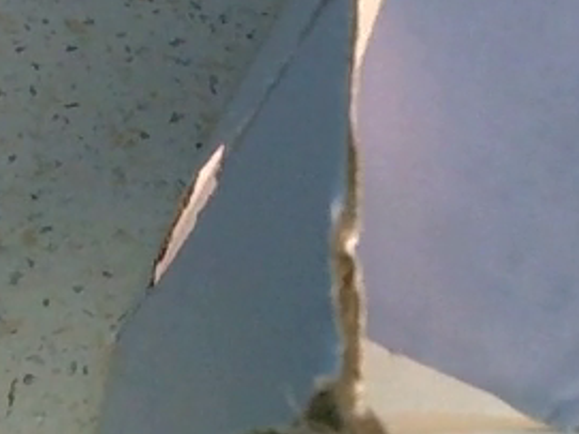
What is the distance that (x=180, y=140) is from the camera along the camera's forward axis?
0.634 feet

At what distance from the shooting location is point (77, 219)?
0.590 ft

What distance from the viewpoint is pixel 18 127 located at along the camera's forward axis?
0.18 metres

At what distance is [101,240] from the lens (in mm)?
180

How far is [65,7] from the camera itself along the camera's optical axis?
19.6cm

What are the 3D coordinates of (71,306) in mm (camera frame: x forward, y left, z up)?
(173, 46, -19)

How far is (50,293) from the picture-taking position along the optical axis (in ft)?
0.57

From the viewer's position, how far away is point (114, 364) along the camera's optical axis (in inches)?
6.50

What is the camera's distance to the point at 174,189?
189mm

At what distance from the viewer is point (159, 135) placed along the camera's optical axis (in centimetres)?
19.2
